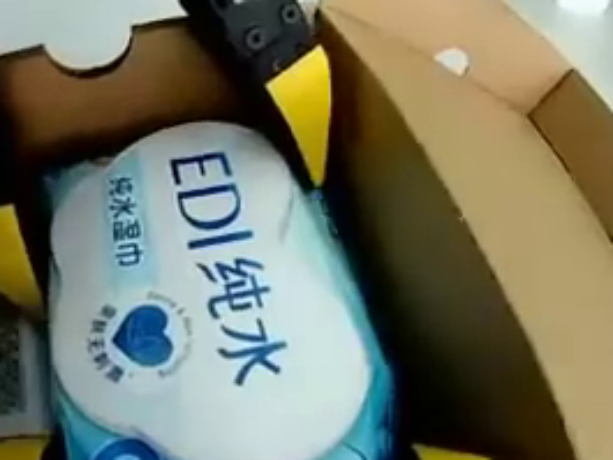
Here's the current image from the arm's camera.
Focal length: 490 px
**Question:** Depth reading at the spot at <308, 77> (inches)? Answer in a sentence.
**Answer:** It's roughly 5.1 in from the lens.

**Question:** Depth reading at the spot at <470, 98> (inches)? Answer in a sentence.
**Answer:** I'd say 7.1 in.

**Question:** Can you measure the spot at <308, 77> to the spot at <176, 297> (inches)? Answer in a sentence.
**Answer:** I get 2.7 in.

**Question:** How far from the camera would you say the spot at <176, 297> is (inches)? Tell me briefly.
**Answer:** Somewhere near 4.4 in.

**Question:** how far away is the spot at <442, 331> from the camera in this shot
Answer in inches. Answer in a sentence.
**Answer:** The spot at <442, 331> sits about 4.5 in away.

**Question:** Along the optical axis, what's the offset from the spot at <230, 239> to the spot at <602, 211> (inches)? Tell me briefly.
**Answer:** 2.8 in, approximately.

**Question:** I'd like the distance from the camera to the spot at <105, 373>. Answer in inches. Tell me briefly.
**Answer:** Maybe 4.0 in.

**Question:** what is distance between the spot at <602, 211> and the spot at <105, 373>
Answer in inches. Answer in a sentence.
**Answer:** It comes to 8.2 in.

